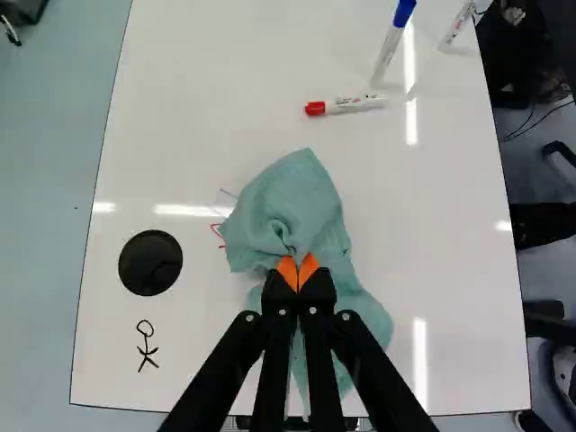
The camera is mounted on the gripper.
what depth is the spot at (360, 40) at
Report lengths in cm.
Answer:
34.9 cm.
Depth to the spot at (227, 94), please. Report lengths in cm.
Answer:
33.7 cm.
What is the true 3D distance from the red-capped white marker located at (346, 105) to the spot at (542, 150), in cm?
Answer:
157.9 cm.
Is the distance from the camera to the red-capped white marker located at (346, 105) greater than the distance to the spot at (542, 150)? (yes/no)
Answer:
No.
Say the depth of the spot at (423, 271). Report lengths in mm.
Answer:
291 mm.
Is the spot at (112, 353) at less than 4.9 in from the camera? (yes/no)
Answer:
No.
